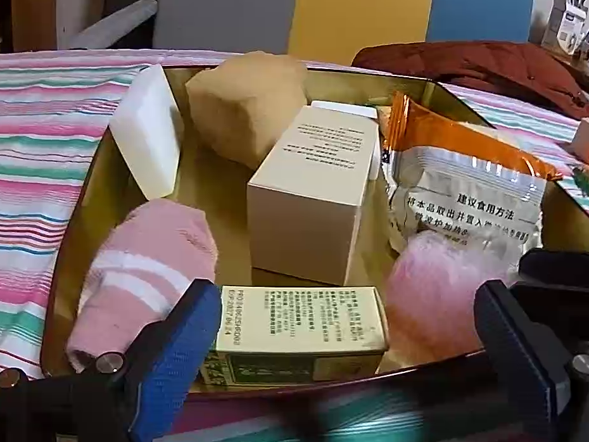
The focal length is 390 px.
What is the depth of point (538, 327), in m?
0.085
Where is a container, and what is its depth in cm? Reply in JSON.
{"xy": [85, 206], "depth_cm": 14.3}
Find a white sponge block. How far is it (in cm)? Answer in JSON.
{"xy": [146, 132], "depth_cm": 20.2}
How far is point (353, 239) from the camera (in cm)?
17.2
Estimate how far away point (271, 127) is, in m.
0.230
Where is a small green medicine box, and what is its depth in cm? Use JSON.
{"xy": [292, 332], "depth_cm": 12.9}
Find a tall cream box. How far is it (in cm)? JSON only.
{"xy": [315, 202], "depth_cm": 16.4}
